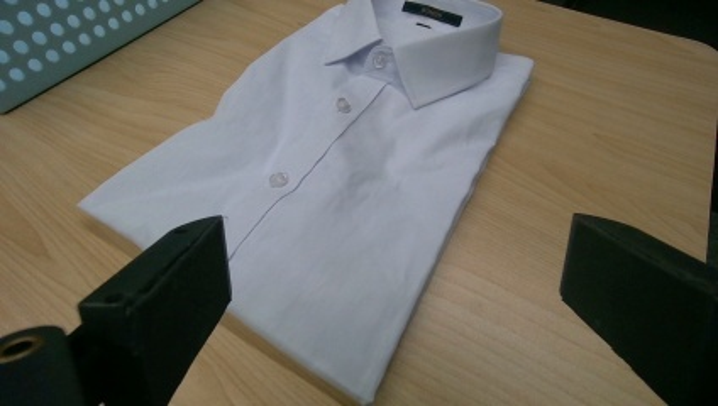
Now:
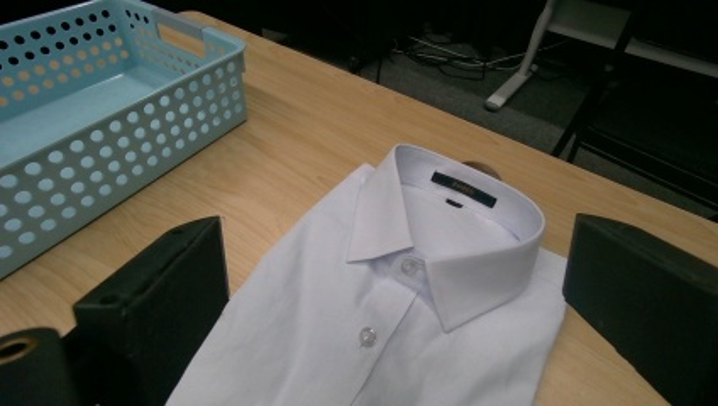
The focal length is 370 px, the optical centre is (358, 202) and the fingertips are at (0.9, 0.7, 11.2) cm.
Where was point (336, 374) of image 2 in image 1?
[318, 130]
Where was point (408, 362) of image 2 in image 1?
[382, 129]
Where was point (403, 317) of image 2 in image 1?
[376, 96]
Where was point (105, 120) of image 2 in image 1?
out of view
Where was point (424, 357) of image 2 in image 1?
[395, 126]
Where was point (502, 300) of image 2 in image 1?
[465, 85]
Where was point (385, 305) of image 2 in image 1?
[359, 88]
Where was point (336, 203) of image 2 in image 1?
[314, 30]
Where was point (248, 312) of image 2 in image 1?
[239, 98]
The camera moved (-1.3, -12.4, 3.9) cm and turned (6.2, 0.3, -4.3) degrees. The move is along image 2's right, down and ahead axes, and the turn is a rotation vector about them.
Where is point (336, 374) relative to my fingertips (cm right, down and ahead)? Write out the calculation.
In image 1: (318, 130)
Lens distortion: small
Without the rotation = (318, 130) rotated by (-6.2, -0.3, 4.3) degrees = (321, 168)
Disparity in y = 168 - 374 = -206 px
Pixels from centre = 168 - 202 = -34 px
Depth = (focal length × move down - pixels from centre × move ahead) / disparity = (370 × (-12.4) - (-34) × 3.9) / (-206) = (-4588 - (-132.6)) / (-206) = -4455.4 / (-206) = 21.6 cm
Right of the camera = (x - centre x) × depth / focal length = (336 - 358) × 21.6 / 370 = -1.3 cm
Down from the camera = (y - centre y) × depth / focal length = (374 - 202) × 21.6 / 370 = 10.0 cm
From the fingertips = (right, down, depth) - fingertips = (-1.3, 10.0, 21.6) - (0.9, 0.7, 11.2) = (-2.2, 9.3, 10.4) cm
Would closing now pinch that exact spot? no
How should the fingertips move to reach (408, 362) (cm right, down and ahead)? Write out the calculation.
In image 1: (382, 129)
Lens distortion: small
Without the rotation = (382, 129) rotated by (-6.2, -0.3, 4.3) degrees = (384, 172)
Disparity in y = 172 - 362 = -190 px
Pixels from centre = 172 - 202 = -30 px
Depth = (focal length × move down - pixels from centre × move ahead) / disparity = (370 × (-12.4) - (-30) × 3.9) / (-190) = (-4588 - (-117)) / (-190) = -4471 / (-190) = 23.5 cm
Right of the camera = (x - centre x) × depth / focal length = (408 - 358) × 23.5 / 370 = 3.2 cm
Down from the camera = (y - centre y) × depth / focal length = (362 - 202) × 23.5 / 370 = 10.2 cm
From the fingertips = (right, down, depth) - fingertips = (3.2, 10.2, 23.5) - (0.9, 0.7, 11.2) = (2.3, 9.5, 12.3) cm
Would closing now pinch that exact spot? no
